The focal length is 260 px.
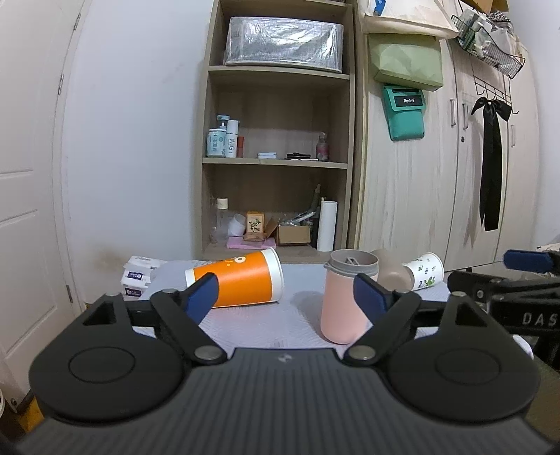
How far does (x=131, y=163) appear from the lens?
1064 mm

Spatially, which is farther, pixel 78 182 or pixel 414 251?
pixel 78 182

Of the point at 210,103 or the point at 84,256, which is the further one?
the point at 84,256

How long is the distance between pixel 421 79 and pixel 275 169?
25.75 inches

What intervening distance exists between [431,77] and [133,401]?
854 mm

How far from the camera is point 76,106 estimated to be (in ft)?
3.077

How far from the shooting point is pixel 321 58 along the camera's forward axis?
71.2 cm

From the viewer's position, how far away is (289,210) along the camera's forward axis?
1.087 meters

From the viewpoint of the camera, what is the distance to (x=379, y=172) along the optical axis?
2.466 ft

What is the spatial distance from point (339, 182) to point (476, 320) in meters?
0.832

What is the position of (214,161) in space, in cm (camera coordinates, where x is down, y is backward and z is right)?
(-16.8, -75.8, -20.9)

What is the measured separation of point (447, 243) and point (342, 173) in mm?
477

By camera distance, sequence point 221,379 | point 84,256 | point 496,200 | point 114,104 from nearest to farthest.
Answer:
1. point 221,379
2. point 496,200
3. point 114,104
4. point 84,256

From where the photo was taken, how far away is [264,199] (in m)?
1.069

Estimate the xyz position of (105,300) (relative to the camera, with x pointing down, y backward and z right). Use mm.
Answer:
(31, -78, -66)

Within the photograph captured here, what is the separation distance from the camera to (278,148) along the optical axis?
3.404 ft

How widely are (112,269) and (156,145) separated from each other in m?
0.693

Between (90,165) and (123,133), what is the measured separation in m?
0.245

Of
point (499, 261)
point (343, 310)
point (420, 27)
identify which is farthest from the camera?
point (499, 261)

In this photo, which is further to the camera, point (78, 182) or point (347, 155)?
point (78, 182)

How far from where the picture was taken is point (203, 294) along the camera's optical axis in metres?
0.117

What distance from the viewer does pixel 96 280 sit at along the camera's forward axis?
1.142m

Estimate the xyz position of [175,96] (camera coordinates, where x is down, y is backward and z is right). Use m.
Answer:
(-0.548, -1.032, -0.490)
